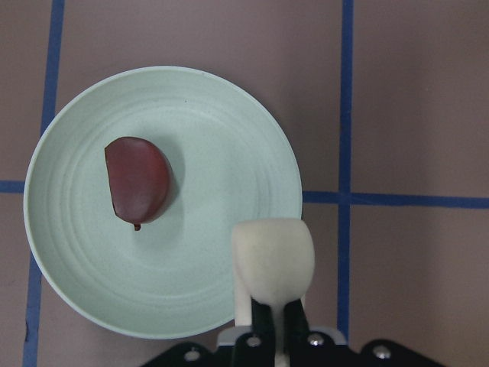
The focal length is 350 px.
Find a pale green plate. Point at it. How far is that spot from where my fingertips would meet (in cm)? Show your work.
Where the fingertips would meet: pixel (273, 311), depth ~ 16.0 cm
Pale green plate: pixel (157, 282), depth ~ 27.2 cm
Ahead = object depth - fingertip depth = 27.2 - 16.0 = 11.2 cm
Right of the fingertips ~ -8.2 cm
Down from the fingertips ~ 1.8 cm
Total distance = sqrt(ahead**2 + right**2 + down**2) = sqrt(11.2**2 + (-8.2)**2 + 1.8**2) = 14.0 cm
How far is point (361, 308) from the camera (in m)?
0.286
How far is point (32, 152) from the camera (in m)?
0.277
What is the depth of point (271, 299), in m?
0.143
